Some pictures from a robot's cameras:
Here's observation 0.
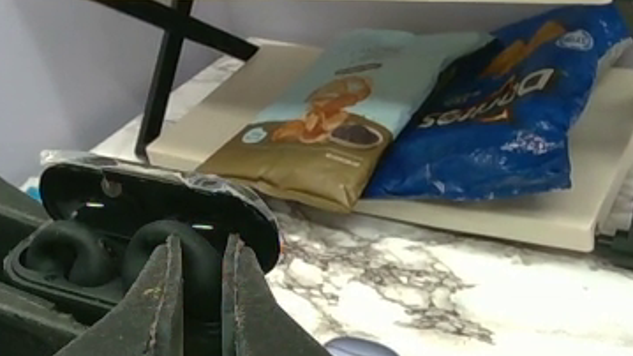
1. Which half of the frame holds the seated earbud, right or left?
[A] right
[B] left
B
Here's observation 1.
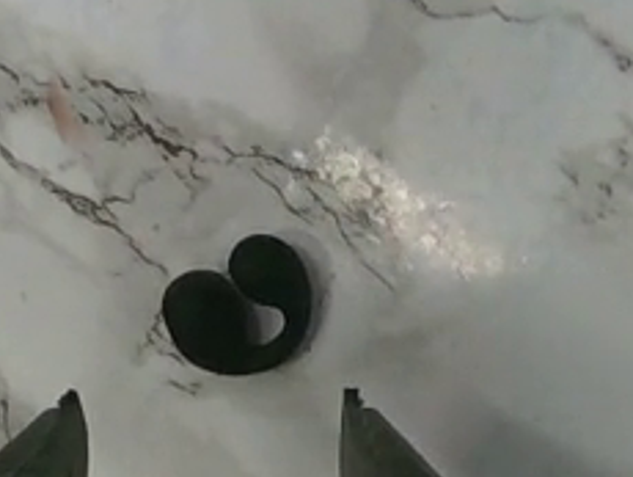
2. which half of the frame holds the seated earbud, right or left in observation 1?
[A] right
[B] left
B
